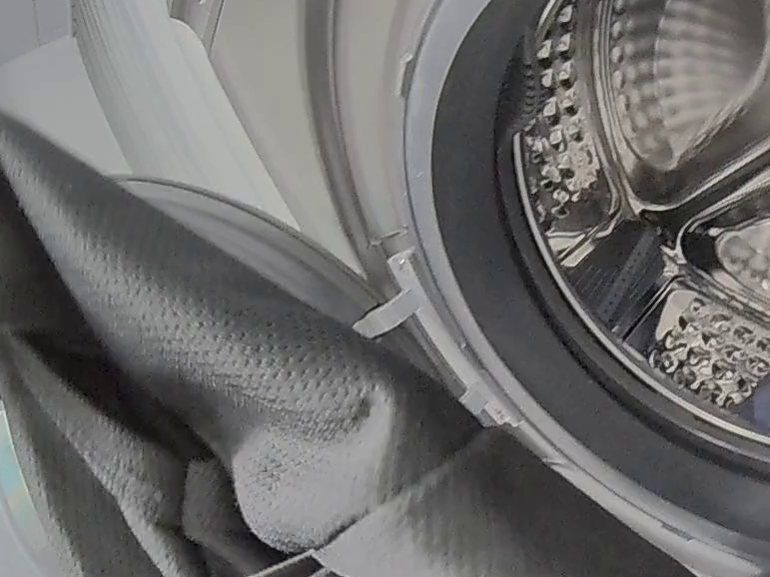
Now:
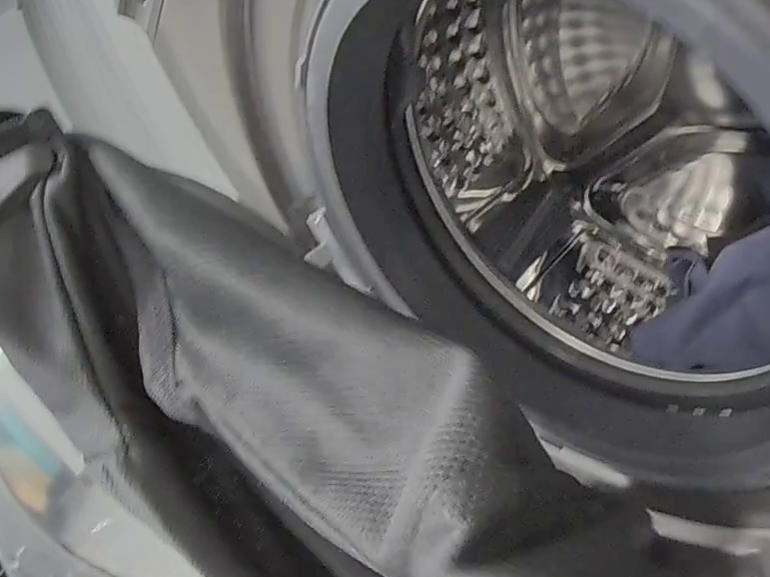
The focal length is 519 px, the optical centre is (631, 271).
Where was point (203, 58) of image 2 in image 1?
[271, 64]
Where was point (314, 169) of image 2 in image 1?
[405, 199]
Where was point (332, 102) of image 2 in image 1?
[442, 113]
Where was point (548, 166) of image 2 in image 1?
[637, 206]
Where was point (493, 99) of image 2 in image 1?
[581, 131]
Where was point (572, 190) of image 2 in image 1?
[664, 233]
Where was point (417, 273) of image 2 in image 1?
[518, 327]
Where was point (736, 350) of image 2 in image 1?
out of view
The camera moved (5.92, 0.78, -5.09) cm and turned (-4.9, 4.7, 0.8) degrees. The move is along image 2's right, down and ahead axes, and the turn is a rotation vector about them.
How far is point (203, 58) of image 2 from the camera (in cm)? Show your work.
Same point in image 1: (271, 64)
Lens distortion: too large to triangulate
Depth ≈ 26.2 cm
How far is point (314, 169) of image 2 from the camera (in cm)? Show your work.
Same point in image 1: (405, 199)
Lens distortion: too large to triangulate
Depth ≈ 27.9 cm
